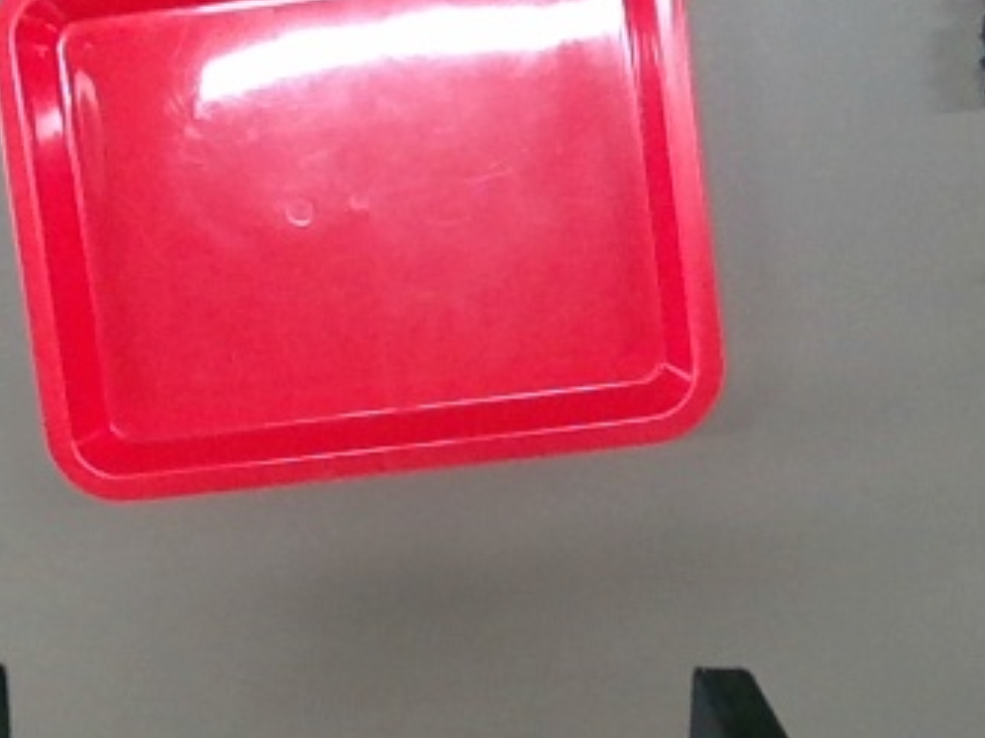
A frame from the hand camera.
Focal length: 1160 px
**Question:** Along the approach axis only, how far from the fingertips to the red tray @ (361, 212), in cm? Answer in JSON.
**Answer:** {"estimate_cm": 41.7}

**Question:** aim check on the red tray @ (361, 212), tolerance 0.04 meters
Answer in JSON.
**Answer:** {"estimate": false}

